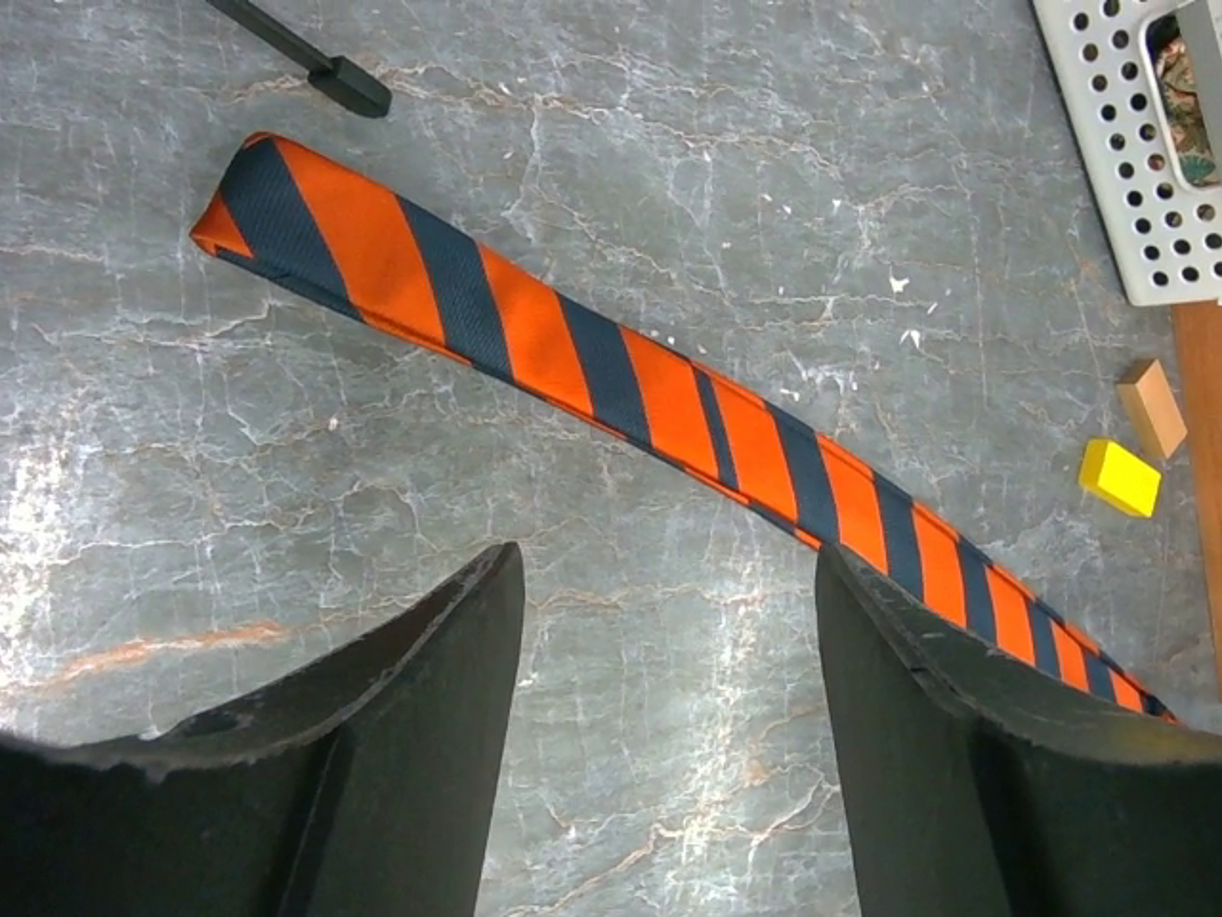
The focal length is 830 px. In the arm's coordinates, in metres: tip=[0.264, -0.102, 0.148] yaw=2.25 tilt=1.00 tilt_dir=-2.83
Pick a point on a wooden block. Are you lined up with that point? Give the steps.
Wooden block: at (1146, 392)
Where the gripper would land if it went straight down: (465, 527)
Offset right in the picture ≈ 0.355 m
Offset up in the picture ≈ 0.061 m
Picture right, in the arm's axes = (cos(yaw), sin(yaw)) = (cos(2.25), sin(2.25)) = (-0.628, 0.778)
Picture up, in the arm's axes = (-sin(yaw), cos(yaw)) = (-0.778, -0.628)
Move = offset right × picture right + offset up × picture up = 0.355 × (-0.628, 0.778) + 0.061 × (-0.778, -0.628) = (-0.270, 0.238) m
Target = tip + move = (0.264, -0.102) + (-0.270, 0.238) = (-0.006, 0.136) m
Length of the move = √((-0.270)² + 0.238²) = 0.360 m
Lined up (within 0.02 m)? 0.360 ≥ 0.02, so no
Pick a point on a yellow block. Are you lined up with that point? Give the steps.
Yellow block: at (1119, 478)
Where the gripper would land if it went straight down: (465, 527)
Offset right in the picture ≈ 0.333 m
Offset up in the picture ≈ 0.015 m
Picture right, in the arm's axes = (cos(yaw), sin(yaw)) = (cos(2.25), sin(2.25)) = (-0.628, 0.778)
Picture up, in the arm's axes = (-sin(yaw), cos(yaw)) = (-0.778, -0.628)
Move = offset right × picture right + offset up × picture up = 0.333 × (-0.628, 0.778) + 0.015 × (-0.778, -0.628) = (-0.221, 0.250) m
Target = tip + move = (0.264, -0.102) + (-0.221, 0.250) = (0.043, 0.148) m
Length of the move = √((-0.221)² + 0.250²) = 0.334 m
Lined up (within 0.02 m)? 0.334 ≥ 0.02, so no
